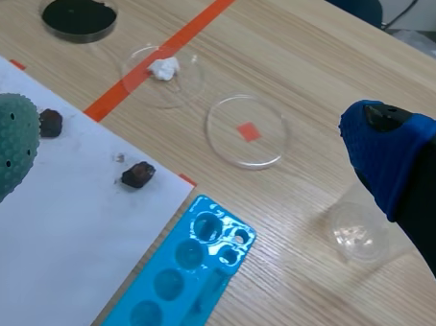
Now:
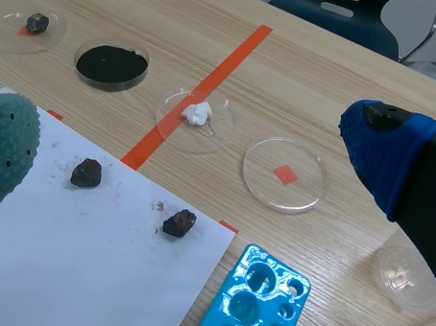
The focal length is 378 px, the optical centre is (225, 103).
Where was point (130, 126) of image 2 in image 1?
[94, 78]
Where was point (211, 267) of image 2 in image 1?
[168, 218]
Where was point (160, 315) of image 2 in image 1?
[114, 260]
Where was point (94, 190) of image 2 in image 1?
[54, 140]
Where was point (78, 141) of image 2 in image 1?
[39, 91]
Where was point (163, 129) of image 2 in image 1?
[129, 83]
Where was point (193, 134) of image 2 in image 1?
[159, 89]
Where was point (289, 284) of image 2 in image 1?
[235, 233]
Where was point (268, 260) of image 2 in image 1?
[217, 211]
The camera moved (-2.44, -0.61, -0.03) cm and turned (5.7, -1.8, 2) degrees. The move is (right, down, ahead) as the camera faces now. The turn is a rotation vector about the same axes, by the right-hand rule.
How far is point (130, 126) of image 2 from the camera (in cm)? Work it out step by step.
In image 1: (94, 78)
Lens distortion: small
With the camera's turn undone = (94, 78) rotated by (-5.7, 1.8, -2) degrees = (107, 120)
Disparity in x = 107 - 130 = -23 px
Pixels from centre = 107 - 225 = -118 px
Depth = (focal length * move right - pixels from centre * move ahead) / disparity = (378 * (-2.44) - (-118) * (-0.03)) / (-23) = (-922.32 - 3.54) / (-23) = -925.86 / (-23) = 40.3 cm
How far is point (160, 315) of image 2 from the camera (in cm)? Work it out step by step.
In image 1: (114, 260)
Lens distortion: small
With the camera's turn undone = (114, 260) rotated by (-5.7, 1.8, -2) degrees = (128, 308)
Disparity in x = 128 - 160 = -32 px
Pixels from centre = 128 - 225 = -97 px
Depth = (focal length * move right - pixels from centre * move ahead) / disparity = (378 * (-2.44) - (-97) * (-0.03)) / (-32) = (-922.32 - 2.91) / (-32) = -925.23 / (-32) = 28.9 cm
